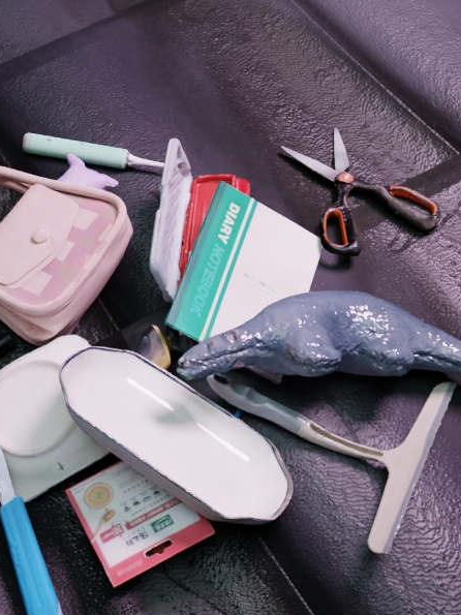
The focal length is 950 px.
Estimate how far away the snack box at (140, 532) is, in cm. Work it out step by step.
Edge pixels: (108, 577), (210, 521)
Actual size across the line of sight: about 11.7 cm
Size in pixels = sqrt((210 - 108)^2 + (577 - 521)^2) = 116 px
Distance from the camera = focal length * actual size / size in pixels = 950 * 11.7 / 116 = 95.8 cm
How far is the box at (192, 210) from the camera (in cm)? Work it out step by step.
Edge pixels: (247, 182), (164, 298)
Actual size across the line of sight: about 17.0 cm
Size in pixels = sqrt((247 - 164)^2 + (298 - 182)^2) = 143 px
Distance from the camera = focal length * actual size / size in pixels = 950 * 17.0 / 143 = 112.9 cm
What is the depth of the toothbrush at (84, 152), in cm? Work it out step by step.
Edge pixels: (22, 142), (164, 166)
Actual size across the line of sight: about 18.9 cm
Size in pixels = sqrt((164 - 22)^2 + (166 - 142)^2) = 144 px
Distance from the camera = focal length * actual size / size in pixels = 950 * 18.9 / 144 = 124.7 cm
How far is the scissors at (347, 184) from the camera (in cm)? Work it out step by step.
Edge pixels: (281, 146), (439, 220)
Actual size across the line of sight: about 21.7 cm
Size in pixels = sqrt((439 - 281)^2 + (220 - 146)^2) = 174 px
Distance from the camera = focal length * actual size / size in pixels = 950 * 21.7 / 174 = 118.5 cm
